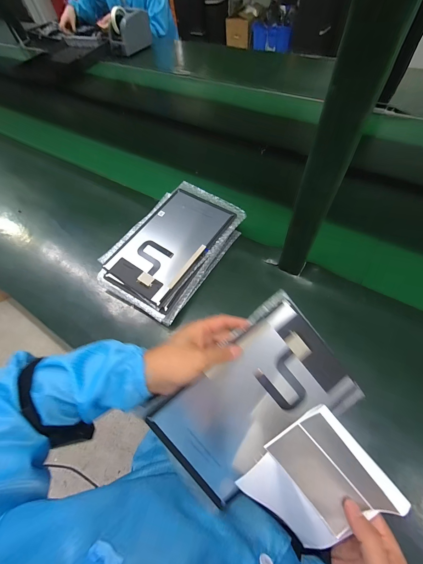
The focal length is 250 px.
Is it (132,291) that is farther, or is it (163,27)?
(163,27)

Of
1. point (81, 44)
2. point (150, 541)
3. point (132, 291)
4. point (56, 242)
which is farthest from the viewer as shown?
point (81, 44)

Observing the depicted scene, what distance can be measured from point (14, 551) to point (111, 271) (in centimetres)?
39.5

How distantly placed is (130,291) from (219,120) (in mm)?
1513

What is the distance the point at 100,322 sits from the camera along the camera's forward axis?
19.39 inches

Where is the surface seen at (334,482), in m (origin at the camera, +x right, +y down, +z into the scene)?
(0.136, 0.222, 0.273)

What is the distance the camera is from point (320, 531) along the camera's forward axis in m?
0.277

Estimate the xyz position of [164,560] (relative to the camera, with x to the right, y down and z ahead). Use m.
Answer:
(-0.046, 0.276, 0.243)

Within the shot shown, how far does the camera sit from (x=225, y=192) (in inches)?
64.92

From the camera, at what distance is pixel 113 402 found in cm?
29.2

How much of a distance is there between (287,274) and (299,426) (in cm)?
29.1

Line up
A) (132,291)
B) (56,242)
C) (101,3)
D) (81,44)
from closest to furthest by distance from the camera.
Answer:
(132,291) → (56,242) → (81,44) → (101,3)

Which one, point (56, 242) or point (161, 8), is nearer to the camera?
point (56, 242)

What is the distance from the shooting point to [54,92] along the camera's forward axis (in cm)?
126.9

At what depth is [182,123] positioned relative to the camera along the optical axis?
1.566 metres

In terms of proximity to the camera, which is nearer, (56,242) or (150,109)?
(56,242)

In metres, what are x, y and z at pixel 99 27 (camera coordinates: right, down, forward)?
(-0.577, -1.310, 1.267)

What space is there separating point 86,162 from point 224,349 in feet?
3.781

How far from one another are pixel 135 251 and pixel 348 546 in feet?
1.762

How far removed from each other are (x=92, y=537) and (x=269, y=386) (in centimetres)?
23.5

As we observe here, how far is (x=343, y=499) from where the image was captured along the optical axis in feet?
0.896

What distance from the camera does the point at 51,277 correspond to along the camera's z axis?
0.556 m

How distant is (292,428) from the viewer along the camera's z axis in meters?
0.288
